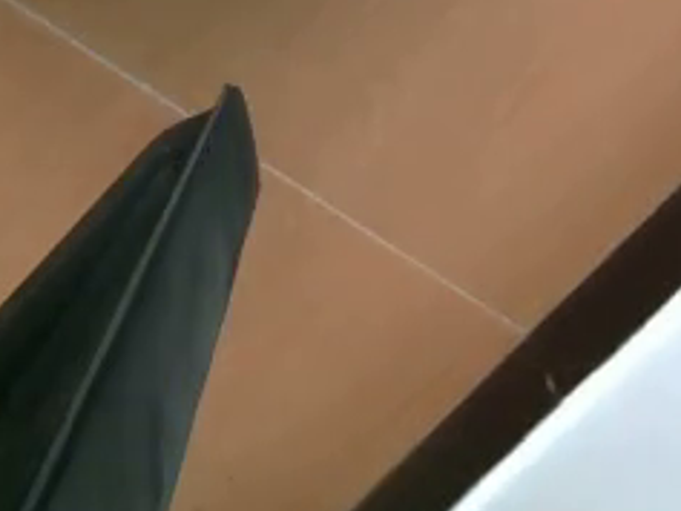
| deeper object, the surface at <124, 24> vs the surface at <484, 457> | The surface at <484, 457> |
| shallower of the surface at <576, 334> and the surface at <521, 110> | The surface at <521, 110> |
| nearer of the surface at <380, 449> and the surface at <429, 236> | The surface at <429, 236> |
